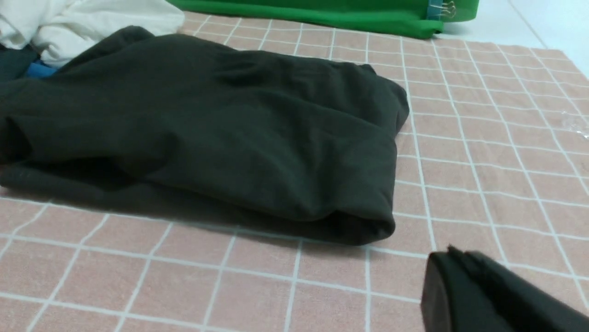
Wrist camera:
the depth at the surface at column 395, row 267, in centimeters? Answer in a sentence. The surface at column 395, row 267 sits about 28.4 centimeters away.
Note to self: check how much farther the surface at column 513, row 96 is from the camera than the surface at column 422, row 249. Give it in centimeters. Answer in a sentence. My estimate is 19.4 centimeters.
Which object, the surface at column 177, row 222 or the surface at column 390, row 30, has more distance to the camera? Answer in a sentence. The more distant is the surface at column 390, row 30.
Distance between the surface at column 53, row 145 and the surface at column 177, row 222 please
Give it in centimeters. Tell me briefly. About 11.3 centimeters apart.
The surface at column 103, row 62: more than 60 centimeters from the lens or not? no
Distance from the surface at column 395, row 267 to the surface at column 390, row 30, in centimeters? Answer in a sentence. That's roughly 43.7 centimeters.
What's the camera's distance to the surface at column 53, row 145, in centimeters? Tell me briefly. 31.8 centimeters from the camera.
